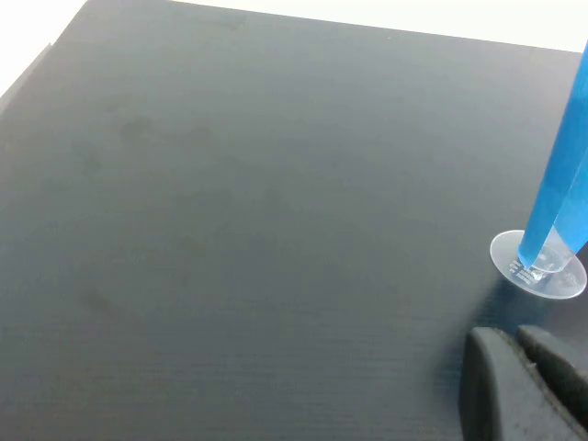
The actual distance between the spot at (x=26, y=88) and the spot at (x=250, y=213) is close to 20.4 cm.
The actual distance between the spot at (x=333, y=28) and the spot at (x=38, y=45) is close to 27.4 cm.
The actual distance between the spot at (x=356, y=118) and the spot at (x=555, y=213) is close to 18.4 cm.
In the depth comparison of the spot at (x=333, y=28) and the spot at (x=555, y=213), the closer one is the spot at (x=555, y=213).
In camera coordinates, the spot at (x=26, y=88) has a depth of 40.0 cm.
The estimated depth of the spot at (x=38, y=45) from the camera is 45.8 cm.
